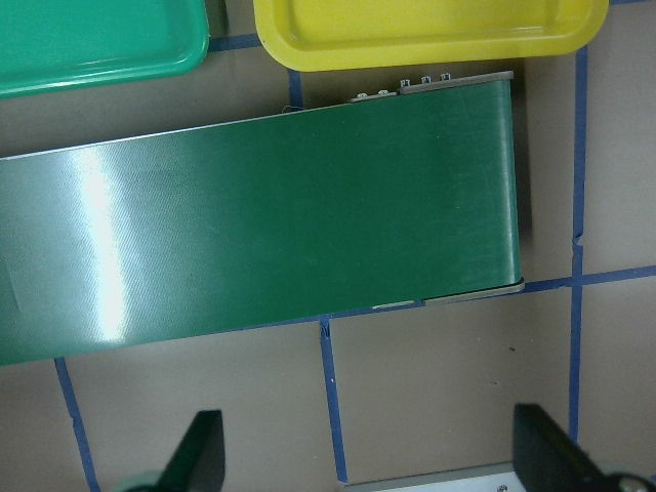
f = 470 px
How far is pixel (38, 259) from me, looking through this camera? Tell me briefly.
The estimated depth of pixel (38, 259) from the camera is 33.8 cm.
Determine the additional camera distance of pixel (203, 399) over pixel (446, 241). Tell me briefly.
Seen from the camera, pixel (203, 399) lies further off than pixel (446, 241) by about 9.8 cm.
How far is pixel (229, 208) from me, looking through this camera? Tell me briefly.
The depth of pixel (229, 208) is 33.6 cm.
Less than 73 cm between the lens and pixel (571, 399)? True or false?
true
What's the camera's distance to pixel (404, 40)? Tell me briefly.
The depth of pixel (404, 40) is 36.7 cm.
